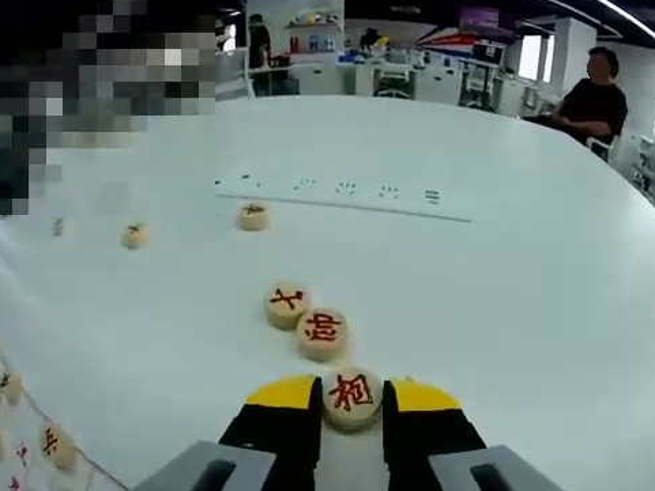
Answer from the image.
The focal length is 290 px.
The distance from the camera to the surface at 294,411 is 77 millimeters.
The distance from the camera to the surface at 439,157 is 349 millimeters.
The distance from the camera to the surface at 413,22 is 3633 millimeters.
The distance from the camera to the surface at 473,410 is 110 millimeters.
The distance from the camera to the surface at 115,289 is 182 millimeters.
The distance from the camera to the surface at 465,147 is 384 millimeters.
